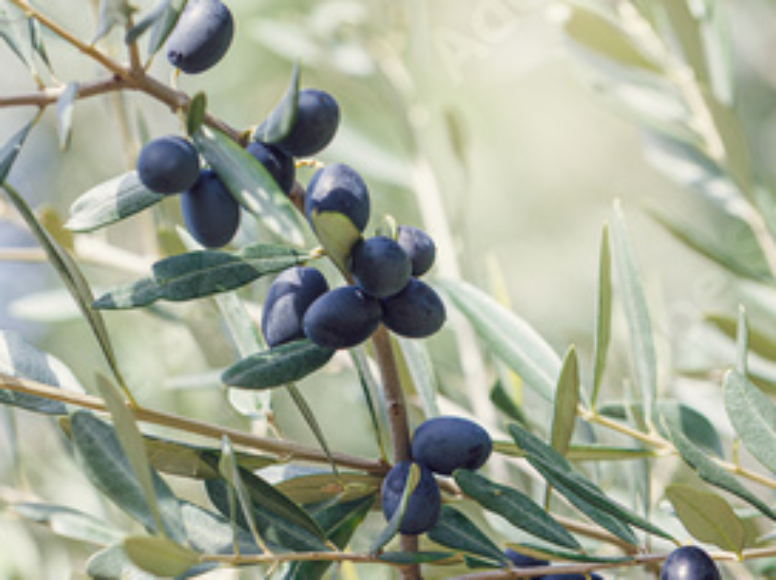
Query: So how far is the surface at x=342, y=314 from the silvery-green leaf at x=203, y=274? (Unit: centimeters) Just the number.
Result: 4.0
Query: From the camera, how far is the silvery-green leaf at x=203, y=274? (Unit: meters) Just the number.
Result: 0.451
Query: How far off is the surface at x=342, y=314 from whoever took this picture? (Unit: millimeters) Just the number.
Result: 428
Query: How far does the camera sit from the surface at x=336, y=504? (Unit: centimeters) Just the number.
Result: 47.2
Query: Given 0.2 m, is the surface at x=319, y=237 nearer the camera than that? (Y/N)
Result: N
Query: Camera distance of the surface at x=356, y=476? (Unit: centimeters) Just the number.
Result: 47.1
